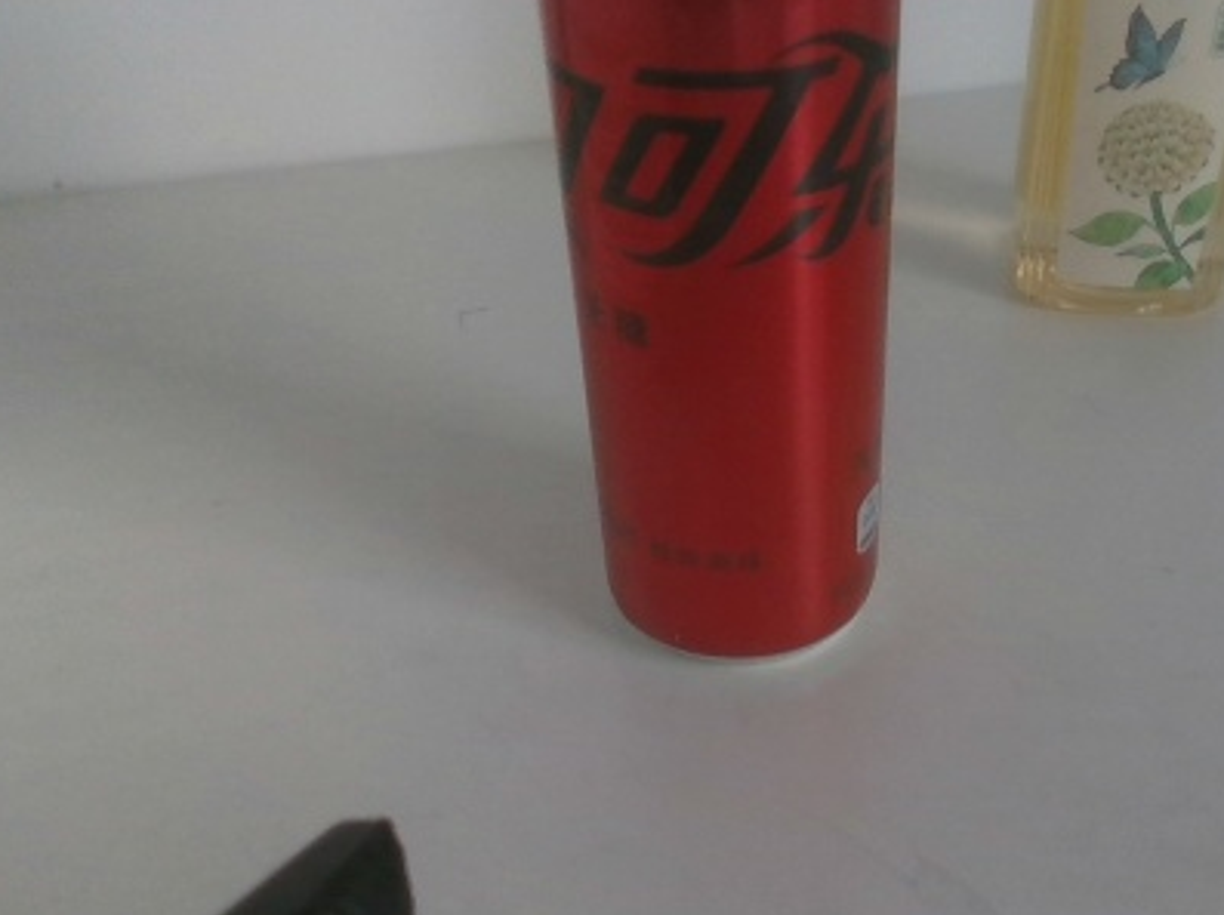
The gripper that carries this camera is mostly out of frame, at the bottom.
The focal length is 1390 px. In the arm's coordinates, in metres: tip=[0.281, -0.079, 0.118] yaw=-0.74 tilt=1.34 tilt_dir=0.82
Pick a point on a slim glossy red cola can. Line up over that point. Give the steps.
Slim glossy red cola can: at (726, 318)
Where the gripper would land: below the picture
Gap right in the picture ≈ -0.015 m
Gap up in the picture ≈ 0.134 m
Picture right, in the arm's axes = (cos(yaw), sin(yaw)) = (cos(-0.74), sin(-0.74)) = (0.738, -0.674)
Picture up, in the arm's axes = (-sin(yaw), cos(yaw)) = (0.674, 0.738)
Move = gap right · picture right + gap up · picture up = -0.015 · (0.738, -0.674) + 0.134 · (0.674, 0.738) = (0.079, 0.109) m
Target = tip + move = (0.281, -0.079) + (0.079, 0.109) = (0.360, 0.030) m
Distance to move = √(0.079² + 0.109²) = 0.135 m
Lined up already (within 0.02 m)? 0.135 ≥ 0.02, so no
